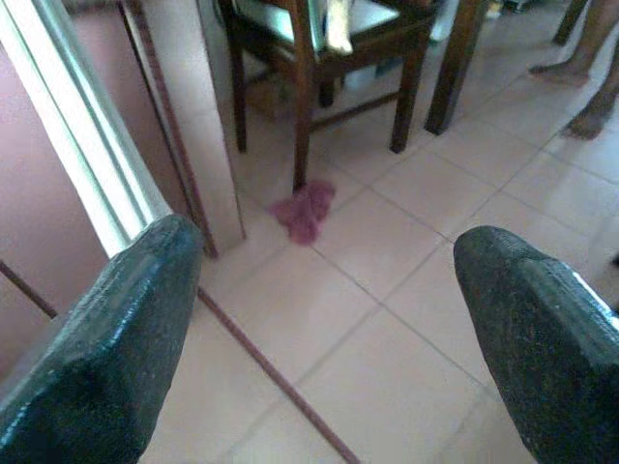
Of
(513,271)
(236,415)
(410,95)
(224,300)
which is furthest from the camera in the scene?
(410,95)

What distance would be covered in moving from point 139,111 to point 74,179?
0.565 ft

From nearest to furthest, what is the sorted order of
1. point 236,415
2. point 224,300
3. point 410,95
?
1. point 236,415
2. point 224,300
3. point 410,95

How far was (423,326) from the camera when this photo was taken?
0.903 meters

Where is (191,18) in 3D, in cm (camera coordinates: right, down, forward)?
(-18.5, -33.5, 62.1)

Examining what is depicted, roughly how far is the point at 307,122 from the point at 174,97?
0.356 metres

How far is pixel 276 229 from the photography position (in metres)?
1.105

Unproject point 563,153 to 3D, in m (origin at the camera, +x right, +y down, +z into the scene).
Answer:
(0.834, -0.240, 1.251)

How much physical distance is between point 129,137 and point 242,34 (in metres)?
0.512

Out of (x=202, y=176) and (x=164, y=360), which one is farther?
(x=202, y=176)

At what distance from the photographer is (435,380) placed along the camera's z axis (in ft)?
2.719

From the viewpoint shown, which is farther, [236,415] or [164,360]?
[236,415]

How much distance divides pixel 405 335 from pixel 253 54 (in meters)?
0.767

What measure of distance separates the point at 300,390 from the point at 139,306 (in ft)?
2.748

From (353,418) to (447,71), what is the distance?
1.026m

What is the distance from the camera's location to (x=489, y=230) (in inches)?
3.72

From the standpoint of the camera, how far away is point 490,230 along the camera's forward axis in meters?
0.094

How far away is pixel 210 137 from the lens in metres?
0.795

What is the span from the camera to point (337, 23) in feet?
2.671

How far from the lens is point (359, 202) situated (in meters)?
1.157

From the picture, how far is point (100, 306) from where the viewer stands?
0.205 ft

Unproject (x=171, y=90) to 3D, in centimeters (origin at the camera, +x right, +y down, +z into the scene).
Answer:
(-23.6, -23.8, 67.6)

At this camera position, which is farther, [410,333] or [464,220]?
[464,220]
